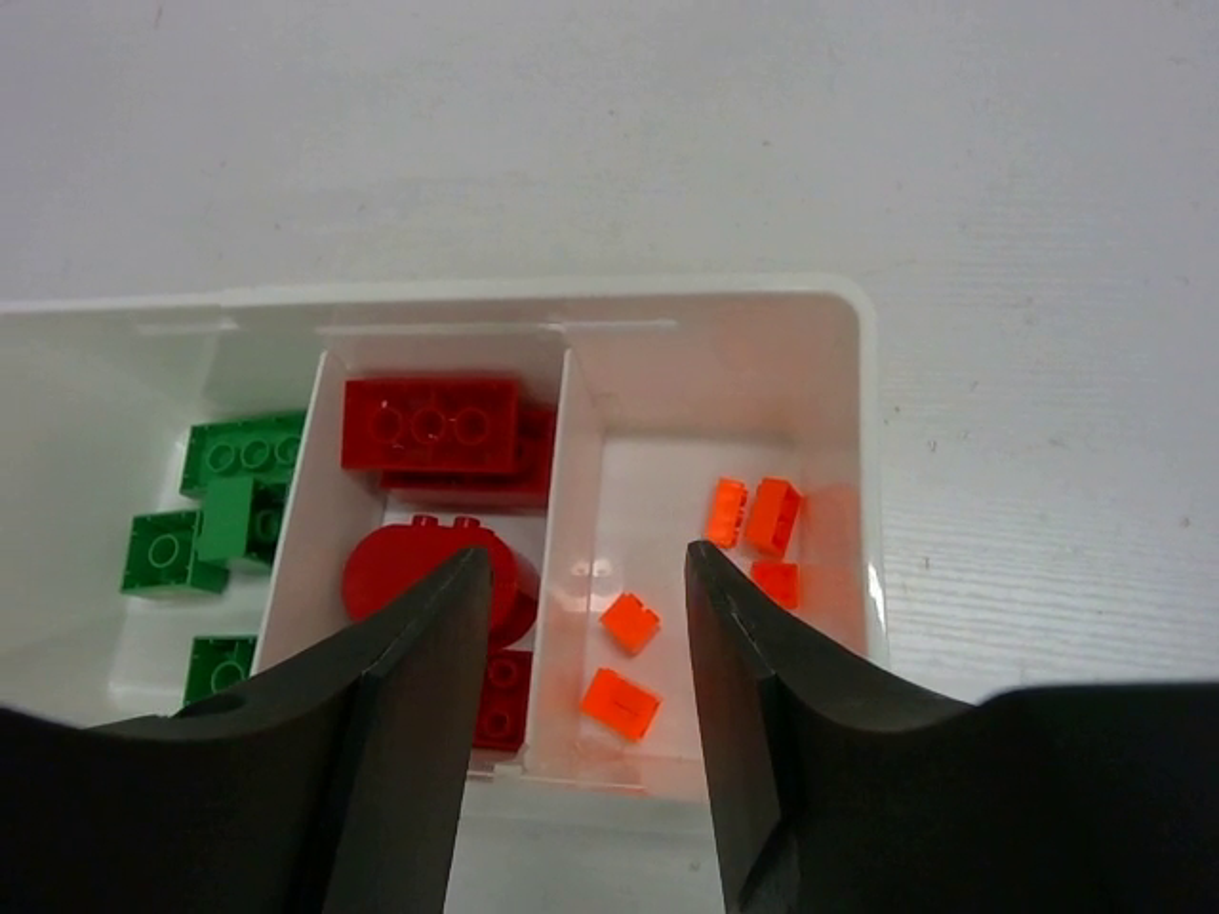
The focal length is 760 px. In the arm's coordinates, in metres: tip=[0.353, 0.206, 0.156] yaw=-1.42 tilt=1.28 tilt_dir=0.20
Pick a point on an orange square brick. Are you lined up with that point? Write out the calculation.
Orange square brick: at (623, 705)
Going straight down, the gripper lands at: (663, 655)
Error right in the image ~ -0.012 m
Error up in the image ~ -0.018 m
Image right, in the arm's axes = (cos(yaw), sin(yaw)) = (cos(-1.42), sin(-1.42)) = (0.150, -0.989)
Image up, in the arm's axes = (-sin(yaw), cos(yaw)) = (0.989, 0.150)
Move = error right * image right + error up * image up = -0.012 * (0.150, -0.989) + (-0.018) * (0.989, 0.150) = (-0.020, 0.009) m
Goal = tip + move = (0.353, 0.206) + (-0.020, 0.009) = (0.333, 0.215) m
Length of the move = sqrt((-0.020)**2 + 0.009**2) = 0.022 m
Lined up (within 0.02 m)? 0.022 >= 0.02, so no
